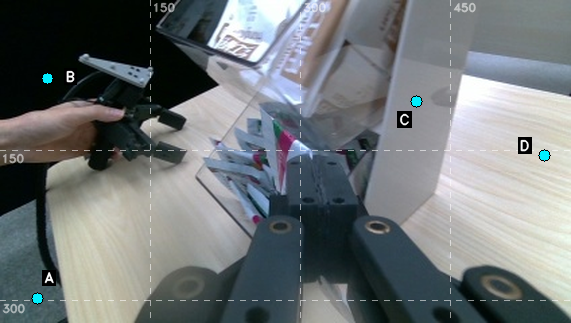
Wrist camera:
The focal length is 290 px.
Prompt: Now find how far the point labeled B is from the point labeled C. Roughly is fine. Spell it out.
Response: one hundred fifteen centimetres

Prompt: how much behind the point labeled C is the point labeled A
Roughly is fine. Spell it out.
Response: eighty-eight centimetres

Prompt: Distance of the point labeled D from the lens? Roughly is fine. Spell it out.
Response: thirty-one centimetres

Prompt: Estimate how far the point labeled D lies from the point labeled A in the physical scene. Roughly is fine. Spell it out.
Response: one hundred fifty centimetres

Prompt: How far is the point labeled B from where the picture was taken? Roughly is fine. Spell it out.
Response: ninety-four centimetres

